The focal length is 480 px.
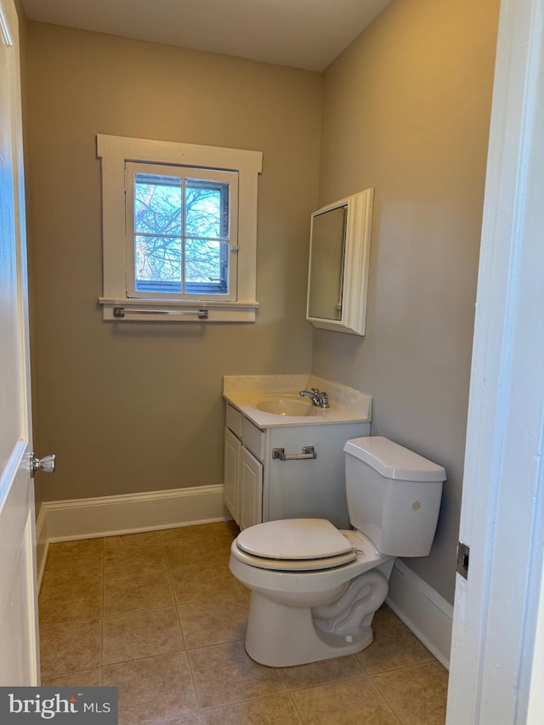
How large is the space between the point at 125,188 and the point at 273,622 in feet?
6.96

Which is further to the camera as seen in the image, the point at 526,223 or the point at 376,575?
the point at 376,575

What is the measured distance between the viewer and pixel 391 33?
2.06 m

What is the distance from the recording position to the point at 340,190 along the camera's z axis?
2.53 meters

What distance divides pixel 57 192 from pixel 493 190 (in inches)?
90.6

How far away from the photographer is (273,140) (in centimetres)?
270

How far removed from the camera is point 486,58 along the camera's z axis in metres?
1.56

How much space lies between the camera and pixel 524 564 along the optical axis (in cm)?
60

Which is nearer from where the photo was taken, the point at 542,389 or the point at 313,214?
the point at 542,389

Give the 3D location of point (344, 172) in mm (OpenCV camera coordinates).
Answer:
(374, -981, 2479)

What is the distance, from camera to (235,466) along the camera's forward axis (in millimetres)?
2561

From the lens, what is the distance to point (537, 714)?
0.60m

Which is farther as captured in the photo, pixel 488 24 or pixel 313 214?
pixel 313 214

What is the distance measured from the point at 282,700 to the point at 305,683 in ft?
0.37

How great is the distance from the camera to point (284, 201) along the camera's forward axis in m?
2.77

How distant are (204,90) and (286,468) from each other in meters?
2.00

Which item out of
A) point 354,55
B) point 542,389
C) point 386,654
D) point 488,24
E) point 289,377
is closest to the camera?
point 542,389

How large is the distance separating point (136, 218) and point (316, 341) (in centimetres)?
121

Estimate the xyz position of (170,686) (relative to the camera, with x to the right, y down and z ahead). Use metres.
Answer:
(-0.35, 1.11, 1.65)

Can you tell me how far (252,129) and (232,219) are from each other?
0.51 metres

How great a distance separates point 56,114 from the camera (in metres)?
2.35

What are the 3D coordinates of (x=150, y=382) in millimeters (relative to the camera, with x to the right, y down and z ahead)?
(-668, 113, 2654)

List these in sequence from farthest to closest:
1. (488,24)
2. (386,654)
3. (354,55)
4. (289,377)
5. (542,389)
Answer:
(289,377)
(354,55)
(386,654)
(488,24)
(542,389)
